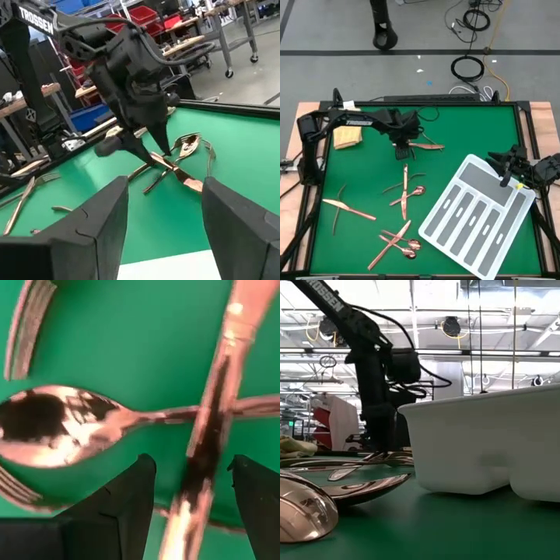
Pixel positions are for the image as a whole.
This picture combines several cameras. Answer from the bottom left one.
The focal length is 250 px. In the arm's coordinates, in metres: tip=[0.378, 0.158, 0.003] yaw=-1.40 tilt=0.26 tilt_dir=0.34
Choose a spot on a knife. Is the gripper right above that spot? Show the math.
Knife: at (211, 427)
Where the gripper would land: (198, 466)
Error right in the image ≈ 0.006 m
Error up in the image ≈ 0.017 m
Image right, in the arm's axes = (cos(yaw), sin(yaw)) = (cos(-1.40), sin(-1.40)) = (0.170, -0.985)
Image up, in the arm's axes = (-sin(yaw), cos(yaw)) = (0.985, 0.170)
Move = error right × image right + error up × image up = 0.006 × (0.170, -0.985) + 0.017 × (0.985, 0.170) = (0.018, -0.003) m
New position = tip + move = (0.378, 0.158) + (0.018, -0.003) = (0.396, 0.155) m
Distance to move = √(0.018² + (-0.003)²) = 0.018 m
Lined up (within 0.02 m)? 0.018 < 0.02, so yes
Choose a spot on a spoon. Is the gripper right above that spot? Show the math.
Spoon: at (57, 426)
Where the gripper would land: (198, 466)
Error right in the image ≈ -0.057 m
Error up in the image ≈ 0.019 m
Image right, in the arm's axes = (cos(yaw), sin(yaw)) = (cos(-1.40), sin(-1.40)) = (0.170, -0.985)
Image up, in the arm's axes = (-sin(yaw), cos(yaw)) = (0.985, 0.170)
Move = error right × image right + error up × image up = -0.057 × (0.170, -0.985) + 0.019 × (0.985, 0.170) = (0.009, 0.059) m
New position = tip + move = (0.378, 0.158) + (0.009, 0.059) = (0.387, 0.217) m
Distance to move = √(0.009² + 0.059²) = 0.060 m
Lined up (within 0.02 m)? 0.060 ≥ 0.02, so no
